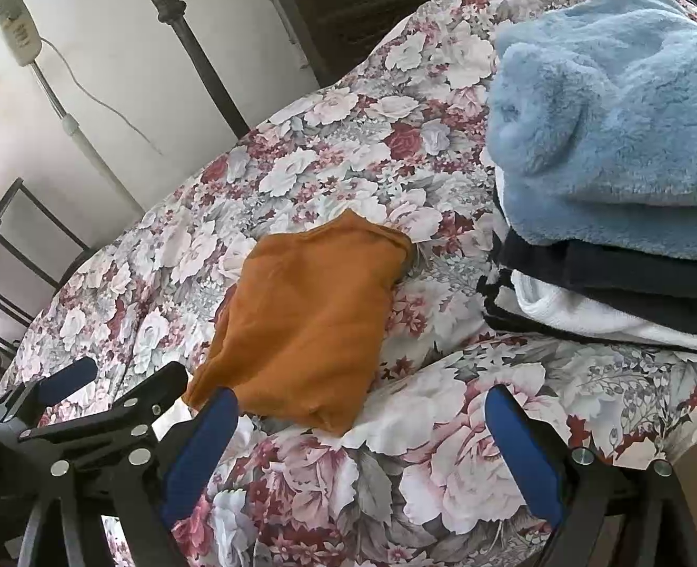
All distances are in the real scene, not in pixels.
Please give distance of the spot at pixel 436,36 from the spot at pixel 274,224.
47.8 cm

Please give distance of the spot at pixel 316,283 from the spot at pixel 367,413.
13.1 cm

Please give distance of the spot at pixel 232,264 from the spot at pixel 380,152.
27.8 cm

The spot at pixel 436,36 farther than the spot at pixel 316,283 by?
18.1 cm

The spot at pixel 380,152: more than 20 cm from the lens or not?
yes

